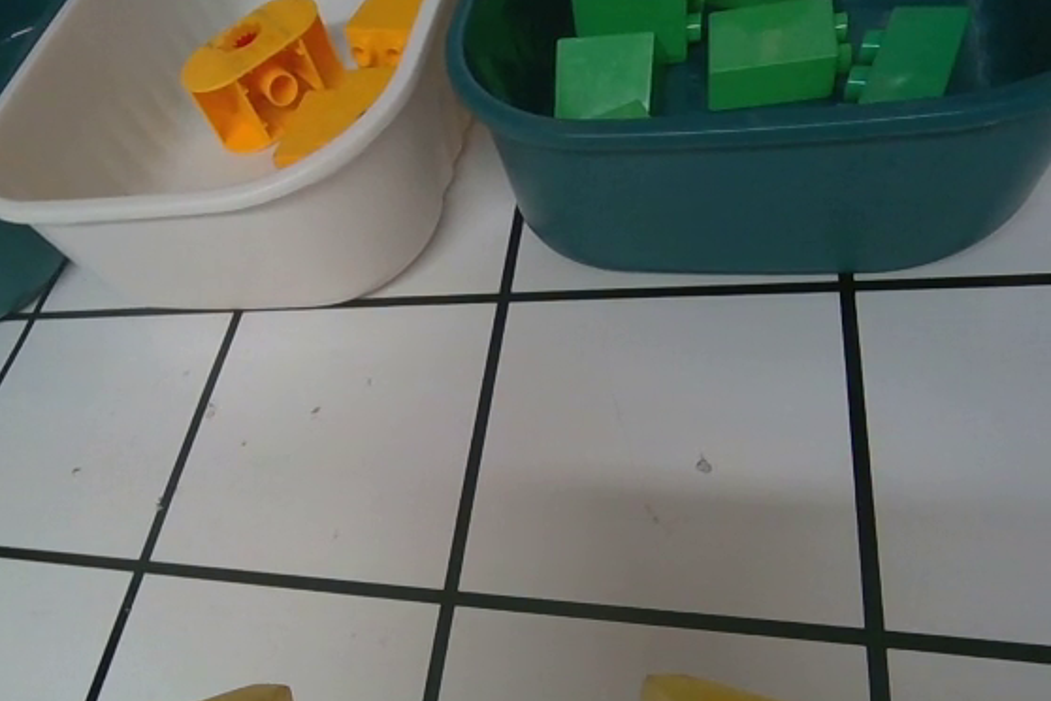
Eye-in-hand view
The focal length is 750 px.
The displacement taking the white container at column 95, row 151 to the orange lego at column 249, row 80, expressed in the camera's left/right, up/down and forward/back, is 6.1 centimeters to the right, 2.9 centimeters up and 0.2 centimeters forward.
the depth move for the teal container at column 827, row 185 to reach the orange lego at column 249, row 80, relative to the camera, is farther
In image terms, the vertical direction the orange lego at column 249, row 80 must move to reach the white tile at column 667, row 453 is down.
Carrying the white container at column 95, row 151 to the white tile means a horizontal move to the right in the frame.
